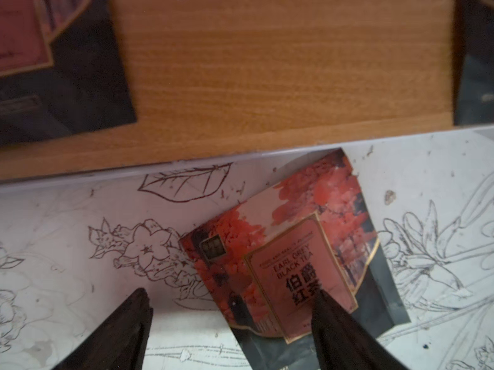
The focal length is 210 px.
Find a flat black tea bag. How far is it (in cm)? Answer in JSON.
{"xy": [299, 226], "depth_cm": 9.1}
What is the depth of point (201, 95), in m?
0.071
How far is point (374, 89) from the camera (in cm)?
7.2
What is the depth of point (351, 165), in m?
0.090
